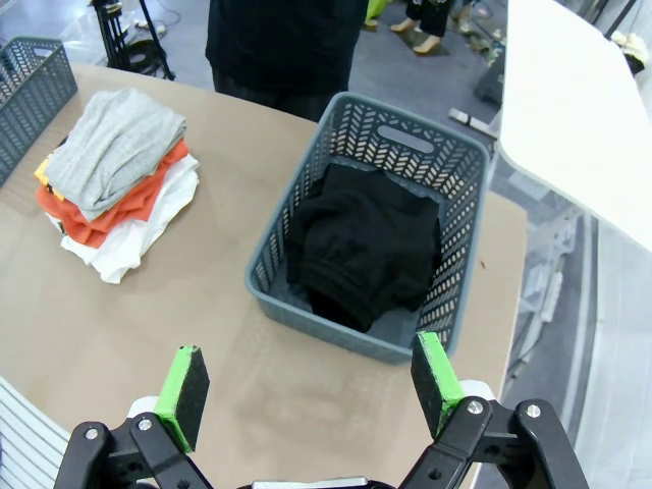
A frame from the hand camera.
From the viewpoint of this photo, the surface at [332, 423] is 0.422 meters away.
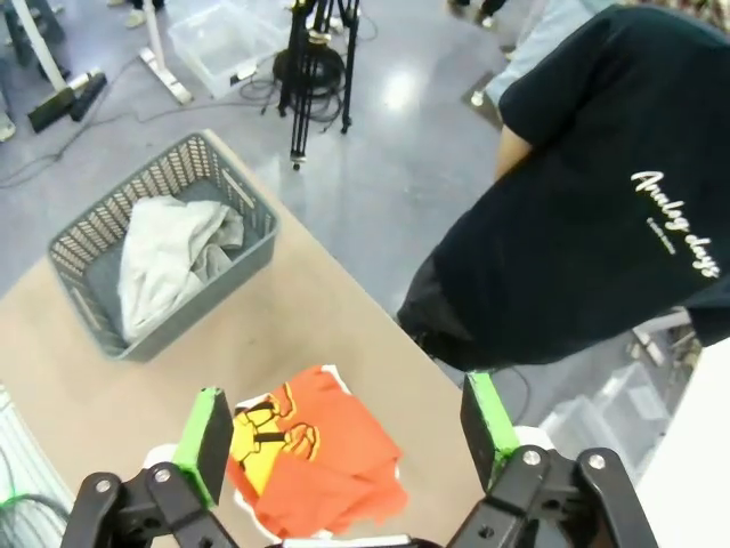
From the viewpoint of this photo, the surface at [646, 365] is 1.769 meters away.
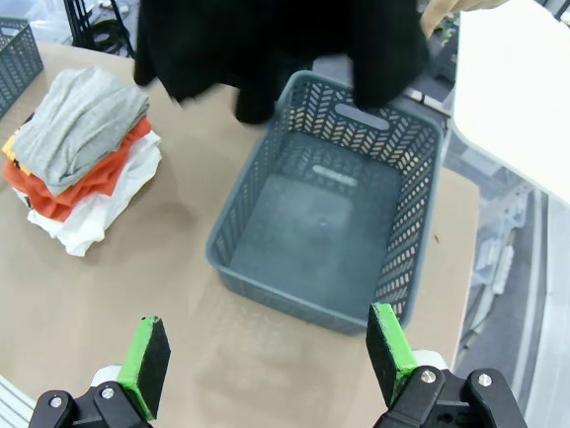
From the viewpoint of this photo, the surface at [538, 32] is 0.965 meters away.
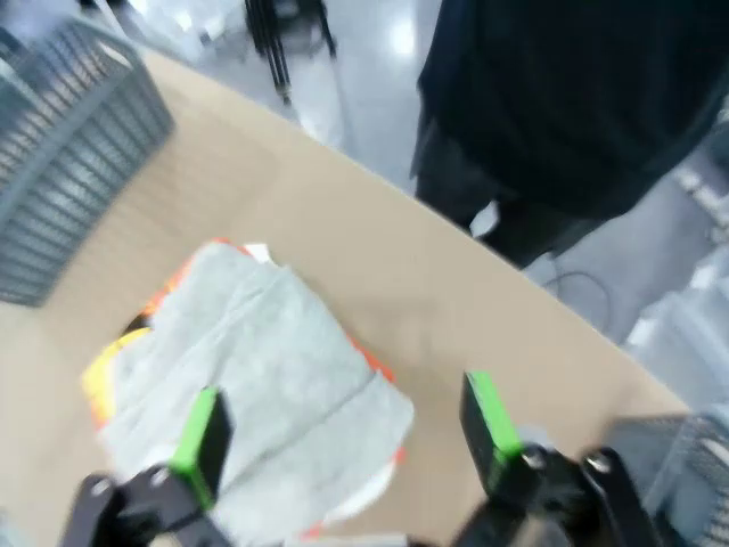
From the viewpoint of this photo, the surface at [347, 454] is 0.213 meters away.
